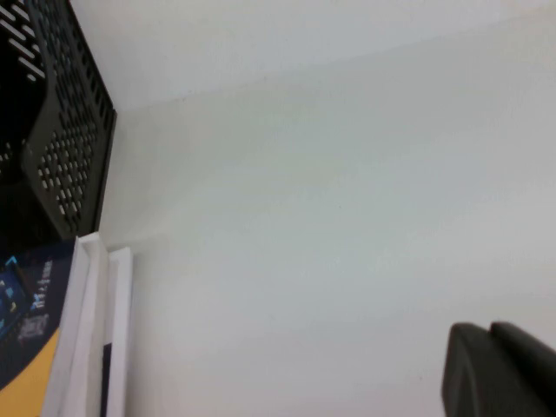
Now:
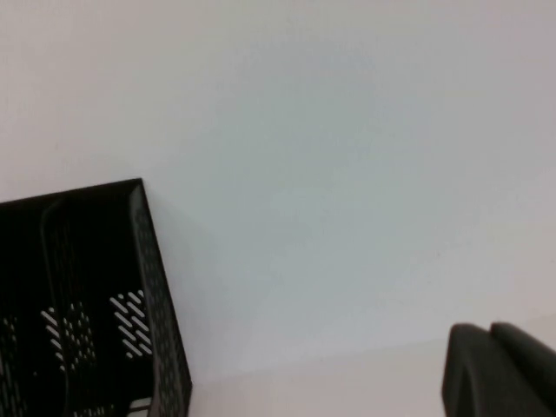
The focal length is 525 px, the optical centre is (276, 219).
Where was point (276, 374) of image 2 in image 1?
[211, 95]
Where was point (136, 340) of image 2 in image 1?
[34, 56]
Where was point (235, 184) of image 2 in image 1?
out of view
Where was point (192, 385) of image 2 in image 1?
[115, 112]
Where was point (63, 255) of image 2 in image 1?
out of view
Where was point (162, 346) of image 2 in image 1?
[56, 46]
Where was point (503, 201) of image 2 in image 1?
out of view
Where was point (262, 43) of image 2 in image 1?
out of view
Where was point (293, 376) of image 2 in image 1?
[230, 95]
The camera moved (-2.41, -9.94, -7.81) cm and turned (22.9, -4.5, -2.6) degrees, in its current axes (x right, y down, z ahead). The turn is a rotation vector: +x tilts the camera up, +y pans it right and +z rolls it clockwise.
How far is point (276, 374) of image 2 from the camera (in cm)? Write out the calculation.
Same point in image 1: (211, 95)
Lens distortion: small
With the camera's turn undone = (211, 95) rotated by (-22.9, 4.5, 2.6) degrees = (254, 306)
Parallax in y = 306 - 374 = -68 px
Pixels from centre = 306 - 219 = 87 px
Depth = (focal length * move down - pixels from centre * move ahead) / parallax = (525 * (-9.94) - 87 * (-7.81)) / (-68) = (-5218.5 - (-679.47)) / (-68) = -4539.03 / (-68) = 66.8 cm
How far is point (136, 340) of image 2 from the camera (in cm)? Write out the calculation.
Same point in image 1: (34, 56)
Lens distortion: small
With the camera's turn undone = (34, 56) rotated by (-22.9, 4.5, 2.6) degrees = (94, 264)
Parallax in y = 264 - 340 = -76 px
Pixels from centre = 264 - 219 = 45 px
Depth = (focal length * move down - pixels from centre * move ahead) / parallax = (525 * (-9.94) - 45 * (-7.81)) / (-76) = (-5218.5 - (-351.45)) / (-76) = -4867.05 / (-76) = 64.0 cm
